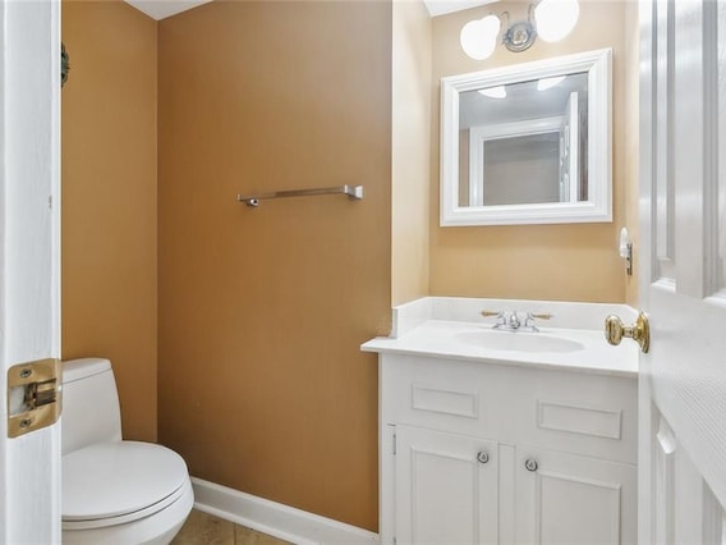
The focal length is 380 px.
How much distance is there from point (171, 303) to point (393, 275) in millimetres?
1090

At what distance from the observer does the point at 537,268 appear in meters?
1.53

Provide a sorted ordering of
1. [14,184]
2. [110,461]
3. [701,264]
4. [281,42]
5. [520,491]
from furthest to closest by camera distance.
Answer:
[281,42]
[110,461]
[520,491]
[701,264]
[14,184]

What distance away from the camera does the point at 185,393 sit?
5.77 feet

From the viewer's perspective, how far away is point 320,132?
1.46 meters

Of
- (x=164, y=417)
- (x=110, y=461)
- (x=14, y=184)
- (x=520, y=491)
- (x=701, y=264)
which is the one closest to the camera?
(x=14, y=184)

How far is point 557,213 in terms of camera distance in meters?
1.47

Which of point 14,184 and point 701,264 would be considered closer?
point 14,184

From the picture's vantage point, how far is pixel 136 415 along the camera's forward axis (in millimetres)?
1743

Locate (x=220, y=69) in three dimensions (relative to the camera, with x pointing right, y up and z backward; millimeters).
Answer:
(-614, 876, -1673)

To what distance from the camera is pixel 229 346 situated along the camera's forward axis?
1.65 meters

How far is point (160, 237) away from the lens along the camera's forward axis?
183 cm

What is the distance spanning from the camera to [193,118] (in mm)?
1737

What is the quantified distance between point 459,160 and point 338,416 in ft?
3.85

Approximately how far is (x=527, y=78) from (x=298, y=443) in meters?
1.72

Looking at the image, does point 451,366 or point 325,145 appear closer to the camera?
point 451,366

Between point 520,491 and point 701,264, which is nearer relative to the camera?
point 701,264

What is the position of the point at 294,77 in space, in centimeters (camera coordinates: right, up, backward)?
(-27, 77, -151)

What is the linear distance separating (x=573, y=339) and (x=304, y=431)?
1056 mm

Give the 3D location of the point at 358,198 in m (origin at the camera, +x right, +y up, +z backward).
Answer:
(-0.01, 0.27, -1.39)

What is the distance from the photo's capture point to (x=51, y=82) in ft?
1.16

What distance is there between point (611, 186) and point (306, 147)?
1.17 metres

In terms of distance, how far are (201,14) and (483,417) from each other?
2.00 m
